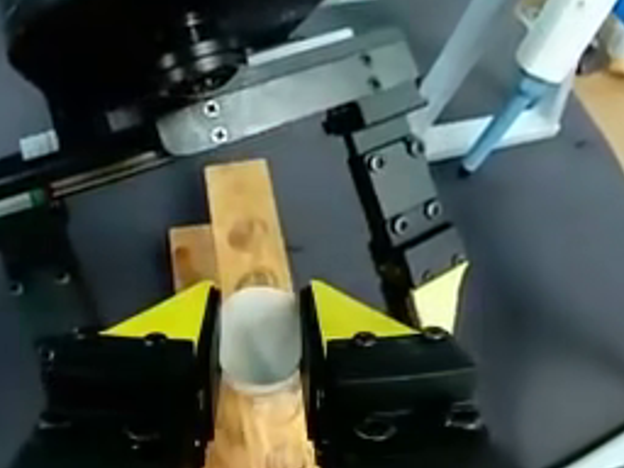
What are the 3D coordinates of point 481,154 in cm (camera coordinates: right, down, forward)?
(9.8, -4.2, 28.5)

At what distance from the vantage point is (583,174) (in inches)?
15.95

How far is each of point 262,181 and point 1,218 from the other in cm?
17.4

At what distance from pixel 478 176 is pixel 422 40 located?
0.159 m

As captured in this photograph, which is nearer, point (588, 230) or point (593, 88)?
point (588, 230)

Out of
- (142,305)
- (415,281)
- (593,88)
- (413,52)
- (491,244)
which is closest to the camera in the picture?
(415,281)

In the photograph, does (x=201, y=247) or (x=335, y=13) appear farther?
(x=335, y=13)

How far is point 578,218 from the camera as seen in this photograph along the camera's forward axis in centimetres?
38.5

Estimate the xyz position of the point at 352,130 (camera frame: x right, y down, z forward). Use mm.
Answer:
(12, -30, 146)

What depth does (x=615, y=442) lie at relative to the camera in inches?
11.37

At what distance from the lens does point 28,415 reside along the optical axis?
28.6 cm

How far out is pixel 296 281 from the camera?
1.150ft

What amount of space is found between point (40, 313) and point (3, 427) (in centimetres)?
22.6

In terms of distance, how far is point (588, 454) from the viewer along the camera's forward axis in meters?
0.294

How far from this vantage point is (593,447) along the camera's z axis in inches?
11.86

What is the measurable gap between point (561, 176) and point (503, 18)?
18.0 cm

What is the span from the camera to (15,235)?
12.3cm

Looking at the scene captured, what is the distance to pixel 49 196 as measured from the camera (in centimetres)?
12.6

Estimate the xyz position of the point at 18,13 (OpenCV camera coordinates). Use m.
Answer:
(-0.043, -0.030, 0.061)

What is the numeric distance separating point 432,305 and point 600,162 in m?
0.351

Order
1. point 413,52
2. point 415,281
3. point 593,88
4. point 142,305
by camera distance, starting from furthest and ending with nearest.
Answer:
point 593,88
point 413,52
point 142,305
point 415,281

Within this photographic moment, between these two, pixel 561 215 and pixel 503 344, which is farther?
pixel 561 215

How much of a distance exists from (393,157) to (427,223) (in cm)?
2.3
